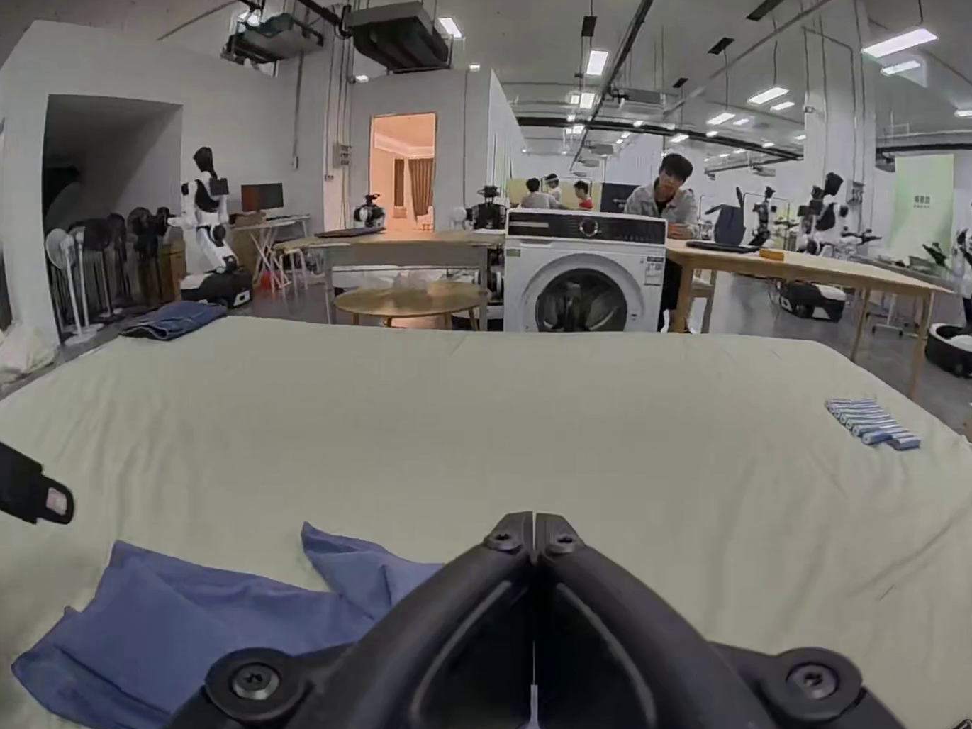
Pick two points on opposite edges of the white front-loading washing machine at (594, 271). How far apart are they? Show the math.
Physical span ≈ 57.7 cm
Edges: (505, 269), (663, 274)
Span in pixels = √((663 − 505)² + (274 − 269)²) = 158 px
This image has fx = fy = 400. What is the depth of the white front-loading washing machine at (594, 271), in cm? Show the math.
Depth = focal length × physical span / span in pixels = 400 × 57.7 / 158 = 146.1 cm
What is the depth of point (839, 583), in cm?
26.6
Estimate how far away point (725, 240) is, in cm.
185.4
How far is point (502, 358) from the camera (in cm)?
80.2
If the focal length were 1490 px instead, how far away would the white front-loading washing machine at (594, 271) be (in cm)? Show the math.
Depth = focal length × physical span / span in pixels = 1490 × 57.7 / 158 = 544.1 cm
